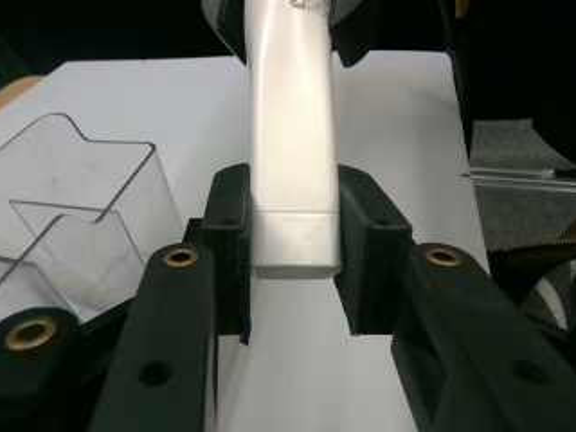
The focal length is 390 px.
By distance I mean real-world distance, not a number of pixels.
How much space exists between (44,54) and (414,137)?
4.087ft

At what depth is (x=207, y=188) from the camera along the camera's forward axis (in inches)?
11.54

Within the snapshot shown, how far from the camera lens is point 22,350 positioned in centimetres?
4.4

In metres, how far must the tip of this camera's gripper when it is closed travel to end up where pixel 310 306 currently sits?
0.106

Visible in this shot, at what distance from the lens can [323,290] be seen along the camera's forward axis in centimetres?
21.7

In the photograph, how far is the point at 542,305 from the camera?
0.722ft

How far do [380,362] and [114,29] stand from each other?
3.467 feet

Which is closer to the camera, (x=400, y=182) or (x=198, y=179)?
(x=400, y=182)

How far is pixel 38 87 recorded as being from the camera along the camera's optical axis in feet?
1.562

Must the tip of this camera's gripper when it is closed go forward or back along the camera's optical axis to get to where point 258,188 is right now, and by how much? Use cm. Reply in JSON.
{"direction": "back", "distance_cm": 3.6}

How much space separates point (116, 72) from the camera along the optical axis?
48.1 cm

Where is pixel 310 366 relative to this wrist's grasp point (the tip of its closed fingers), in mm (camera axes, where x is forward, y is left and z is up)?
(74, -8, -65)

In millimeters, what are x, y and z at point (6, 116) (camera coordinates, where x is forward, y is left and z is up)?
(426, 328, 116)

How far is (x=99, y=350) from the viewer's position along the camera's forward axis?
0.191 ft

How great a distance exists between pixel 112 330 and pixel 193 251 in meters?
0.018

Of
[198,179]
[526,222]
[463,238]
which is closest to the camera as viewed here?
[463,238]

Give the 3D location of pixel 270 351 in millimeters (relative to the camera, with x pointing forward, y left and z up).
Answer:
(193, 9, -67)

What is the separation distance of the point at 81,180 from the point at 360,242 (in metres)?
0.183

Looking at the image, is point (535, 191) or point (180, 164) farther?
point (535, 191)

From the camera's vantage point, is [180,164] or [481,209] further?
[481,209]

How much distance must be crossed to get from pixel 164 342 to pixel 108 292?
126mm

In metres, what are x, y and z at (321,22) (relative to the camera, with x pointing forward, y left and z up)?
(0.093, -0.008, 0.046)

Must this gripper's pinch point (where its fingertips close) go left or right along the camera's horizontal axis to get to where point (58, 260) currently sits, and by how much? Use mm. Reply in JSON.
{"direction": "left", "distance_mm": 80}

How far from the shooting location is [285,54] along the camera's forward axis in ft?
0.290

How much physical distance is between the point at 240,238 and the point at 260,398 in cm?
13.8

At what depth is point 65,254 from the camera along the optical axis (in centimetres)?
12.8

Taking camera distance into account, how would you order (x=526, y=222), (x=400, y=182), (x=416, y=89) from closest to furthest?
1. (x=400, y=182)
2. (x=416, y=89)
3. (x=526, y=222)
